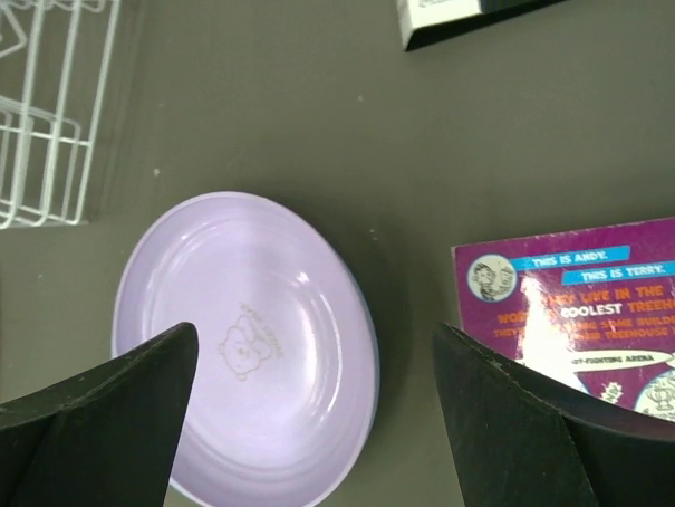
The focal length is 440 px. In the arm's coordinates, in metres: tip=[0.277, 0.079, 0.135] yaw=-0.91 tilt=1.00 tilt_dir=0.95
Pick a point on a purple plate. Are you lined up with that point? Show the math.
Purple plate: at (248, 347)
Spot straight below the gripper: (398, 318)
Offset right in the image ~ -0.097 m
Offset up in the image ~ -0.021 m
Image right, in the arm's axes = (cos(yaw), sin(yaw)) = (cos(-0.91), sin(-0.91)) = (0.614, -0.790)
Image up, in the arm's axes = (-sin(yaw), cos(yaw)) = (0.790, 0.614)
Move = offset right * image right + offset up * image up = -0.097 * (0.614, -0.790) + (-0.021) * (0.790, 0.614) = (-0.076, 0.064) m
Target = tip + move = (0.277, 0.079) + (-0.076, 0.064) = (0.201, 0.143) m
Length of the move = sqrt((-0.076)**2 + 0.064**2) = 0.099 m
Lined up (within 0.02 m)? 0.099 >= 0.02, so no
